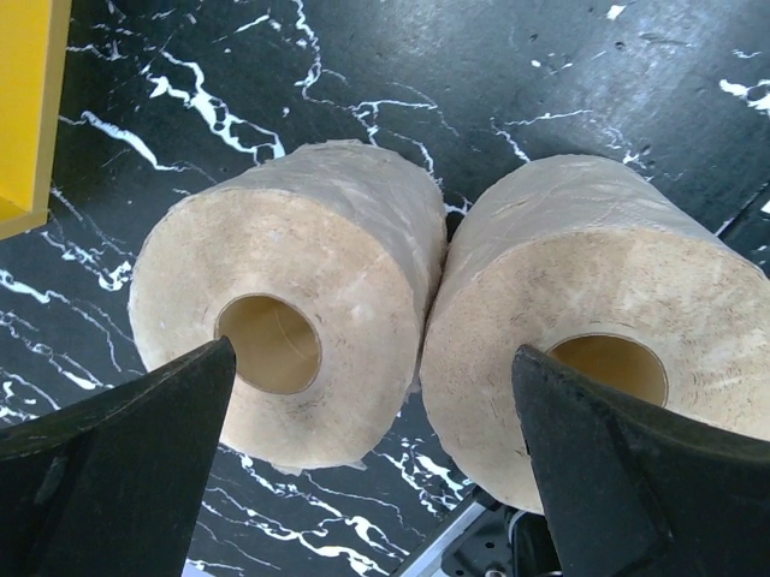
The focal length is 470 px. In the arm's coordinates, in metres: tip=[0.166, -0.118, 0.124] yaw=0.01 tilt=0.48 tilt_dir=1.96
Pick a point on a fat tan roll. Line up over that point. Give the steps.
Fat tan roll: at (573, 261)
Going straight down, the gripper lands at: (374, 342)
Gap right in the picture ≈ 0.056 m
Gap up in the picture ≈ 0.032 m
Picture right, in the arm's axes = (cos(yaw), sin(yaw)) = (cos(0.01), sin(0.01)) = (1.000, 0.010)
Picture up, in the arm's axes = (-sin(yaw), cos(yaw)) = (-0.010, 1.000)
Move = gap right × picture right + gap up × picture up = 0.056 × (1.000, 0.010) + 0.032 × (-0.010, 1.000) = (0.056, 0.033) m
Target = tip + move = (0.166, -0.118) + (0.056, 0.033) = (0.222, -0.085) m
Distance to move = √(0.056² + 0.033²) = 0.065 m
Lined up before the move (within 0.02 m)? 0.065 ≥ 0.02, so no
